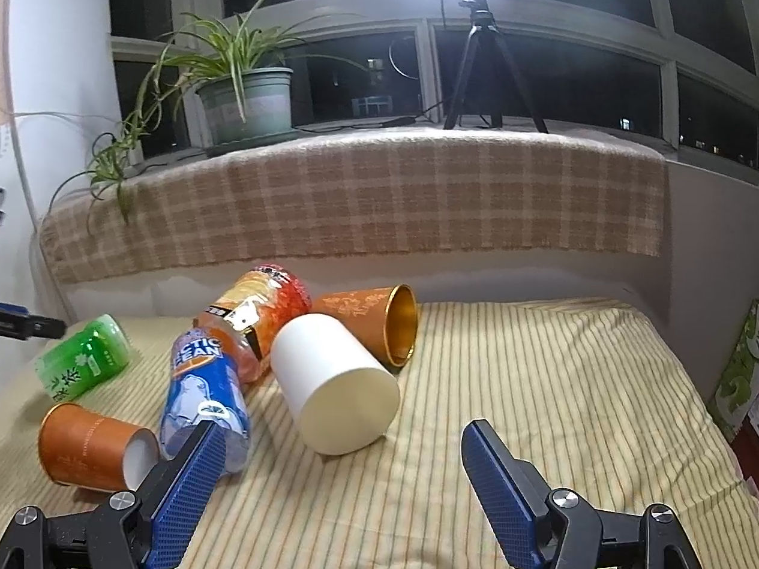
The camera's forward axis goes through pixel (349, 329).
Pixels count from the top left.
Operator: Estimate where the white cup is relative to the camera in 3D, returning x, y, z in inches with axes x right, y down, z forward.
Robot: 0.0, 1.8, 9.0
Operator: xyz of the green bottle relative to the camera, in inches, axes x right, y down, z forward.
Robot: -10.8, 1.2, 13.4
